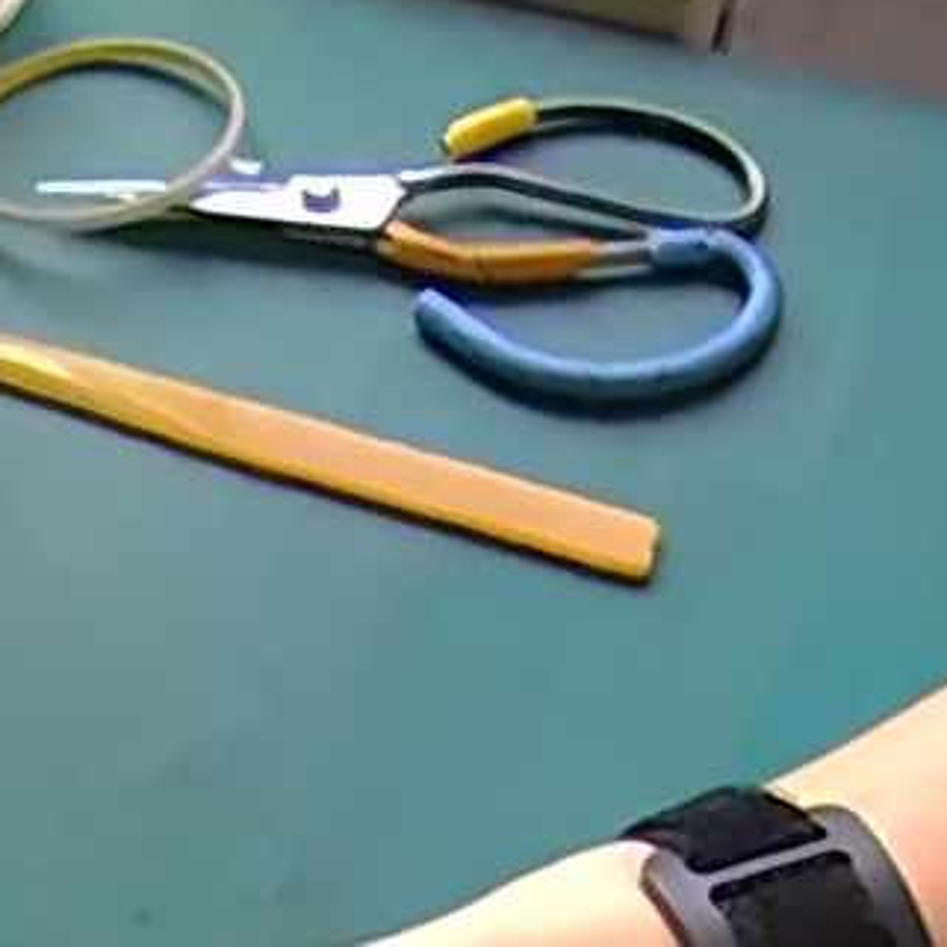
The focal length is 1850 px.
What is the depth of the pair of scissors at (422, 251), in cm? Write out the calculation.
Edge pixels: (179, 210), (767, 210)
Physical size across the line of sight ≈ 16.0 cm
Size in pixels = 767 − 179 = 588 px
Distance from the camera = focal length × physical size / size in pixels = 1850 × 16.0 / 588 = 50.3 cm
